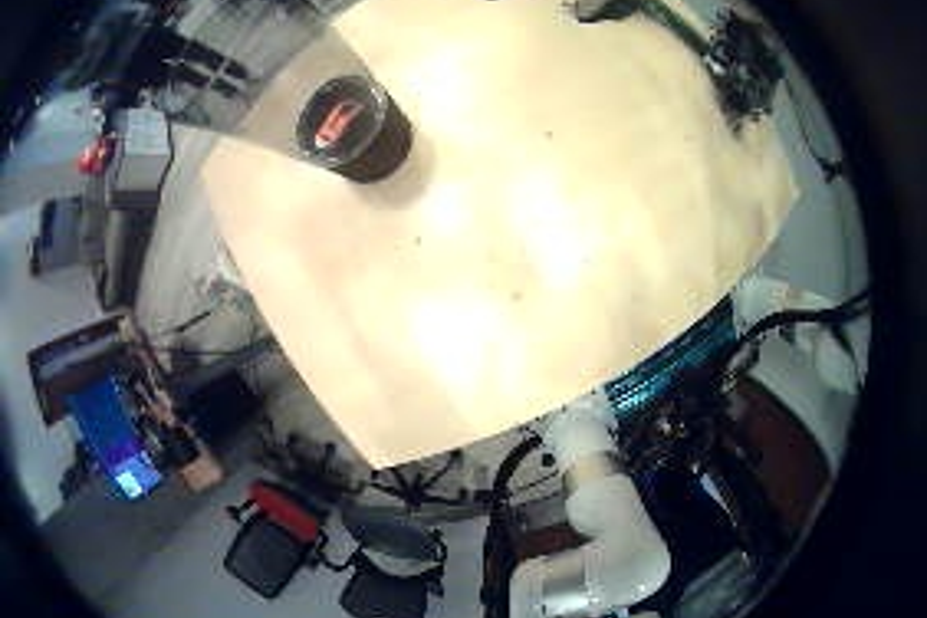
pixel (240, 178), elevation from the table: 0 inches
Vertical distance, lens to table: 12 inches
